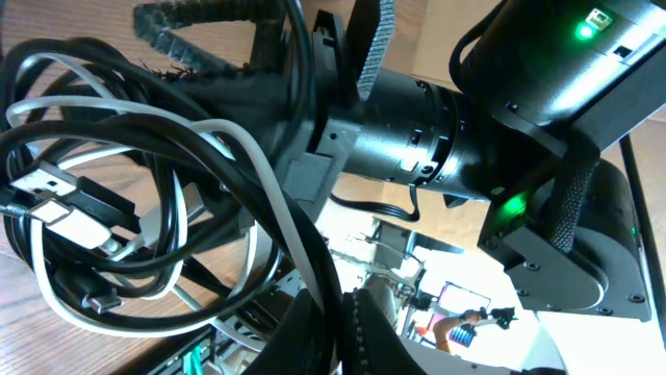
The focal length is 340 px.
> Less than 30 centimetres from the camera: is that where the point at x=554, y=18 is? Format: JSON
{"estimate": true}
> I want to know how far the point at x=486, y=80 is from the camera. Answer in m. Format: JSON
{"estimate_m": 0.140}
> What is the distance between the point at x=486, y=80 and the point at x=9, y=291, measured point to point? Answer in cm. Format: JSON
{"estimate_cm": 32.3}
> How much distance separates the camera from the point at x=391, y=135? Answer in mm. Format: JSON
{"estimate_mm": 150}
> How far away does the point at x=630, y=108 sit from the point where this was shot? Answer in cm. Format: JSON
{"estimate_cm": 12.5}
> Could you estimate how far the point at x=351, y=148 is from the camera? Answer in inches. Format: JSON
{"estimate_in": 5.1}
